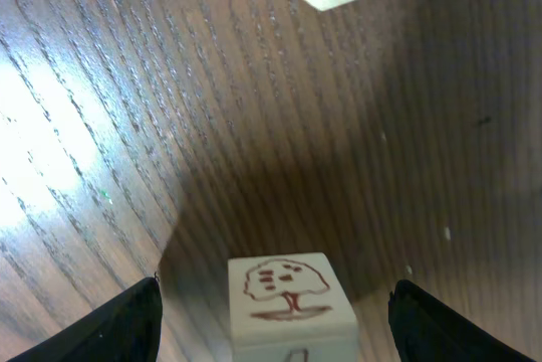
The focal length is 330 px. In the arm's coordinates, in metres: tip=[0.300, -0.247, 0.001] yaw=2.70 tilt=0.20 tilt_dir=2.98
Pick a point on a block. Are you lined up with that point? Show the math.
Block: pixel (292, 318)
Going straight down, the gripper lands at: (267, 276)
Error right in the picture ~ 0.001 m
Error up in the picture ~ 0.012 m (as if seen from straight overhead; perspective puts the point's pixel below the landing spot)
Picture right, in the arm's axes = (cos(yaw), sin(yaw)) = (cos(2.70), sin(2.70)) = (-0.904, 0.427)
Picture up, in the arm's axes = (-sin(yaw), cos(yaw)) = (-0.427, -0.904)
Move = error right * picture right + error up * picture up = 0.001 * (-0.904, 0.427) + 0.012 * (-0.427, -0.904) = (-0.006, -0.010) m
Target = tip + move = (0.300, -0.247) + (-0.006, -0.010) = (0.294, -0.257) m
Length of the move = sqrt((-0.006)**2 + (-0.010)**2) = 0.012 m
Lined up (within 0.02 m)? 0.012 < 0.02, so yes
